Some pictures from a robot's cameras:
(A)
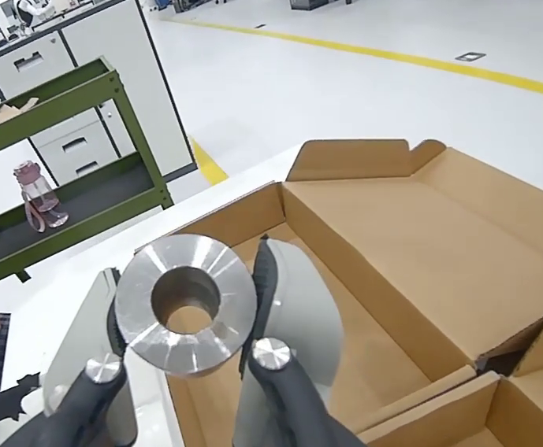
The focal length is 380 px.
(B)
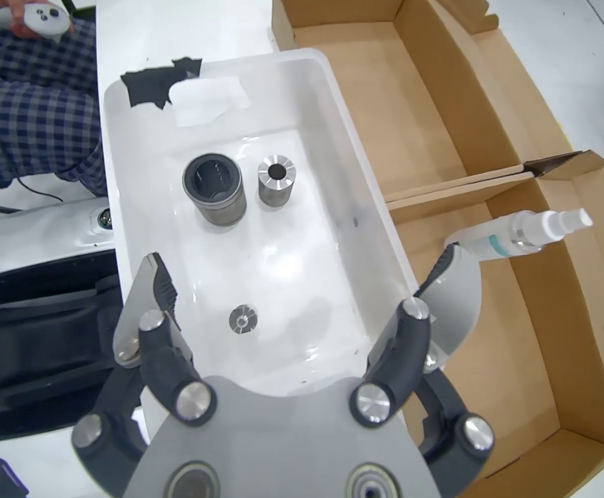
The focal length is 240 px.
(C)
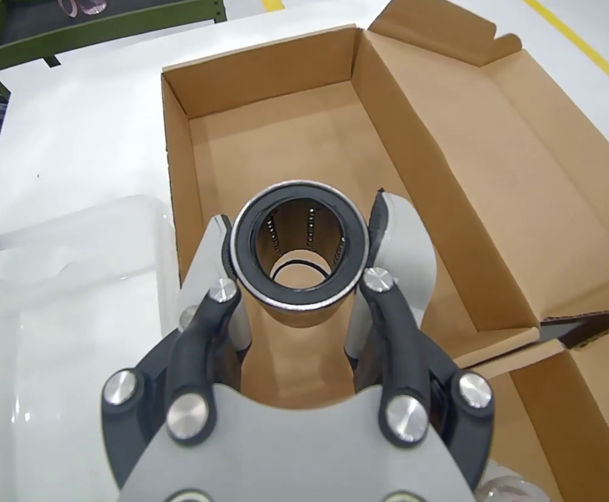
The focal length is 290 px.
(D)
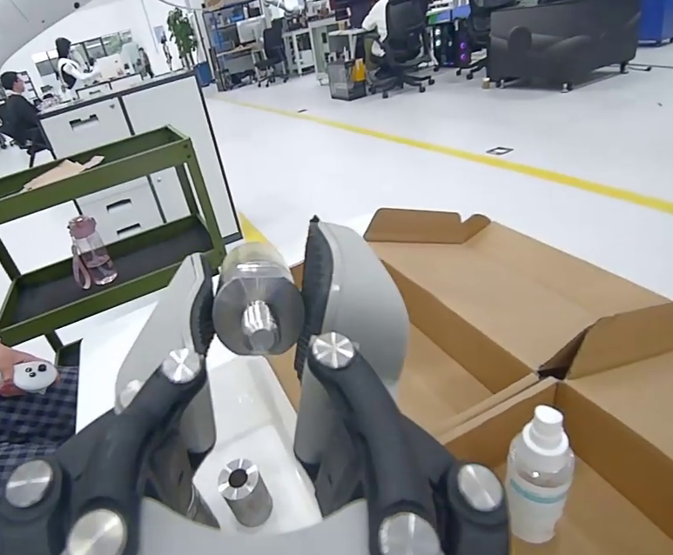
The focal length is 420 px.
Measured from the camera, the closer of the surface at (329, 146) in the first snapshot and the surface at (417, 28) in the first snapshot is the surface at (329, 146) in the first snapshot.
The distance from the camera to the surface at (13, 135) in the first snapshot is 806 millimetres.
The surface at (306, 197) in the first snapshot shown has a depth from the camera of 466 millimetres.
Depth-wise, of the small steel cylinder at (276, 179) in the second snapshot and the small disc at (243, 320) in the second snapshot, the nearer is the small disc.
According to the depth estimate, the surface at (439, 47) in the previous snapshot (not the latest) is 311 millimetres from the camera.
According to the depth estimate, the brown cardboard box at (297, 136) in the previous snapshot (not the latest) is 309 millimetres from the camera.
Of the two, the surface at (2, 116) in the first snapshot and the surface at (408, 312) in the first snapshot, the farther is the surface at (2, 116) in the first snapshot.
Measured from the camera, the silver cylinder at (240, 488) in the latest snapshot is 359 millimetres away.
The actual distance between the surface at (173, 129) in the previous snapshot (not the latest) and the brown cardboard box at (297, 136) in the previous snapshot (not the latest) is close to 124 millimetres.
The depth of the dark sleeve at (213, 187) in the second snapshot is 240 millimetres.
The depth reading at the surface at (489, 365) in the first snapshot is 268 millimetres.
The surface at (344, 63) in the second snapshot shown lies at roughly 329 millimetres from the camera.
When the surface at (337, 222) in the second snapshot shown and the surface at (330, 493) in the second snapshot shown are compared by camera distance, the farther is the surface at (337, 222) in the second snapshot shown.
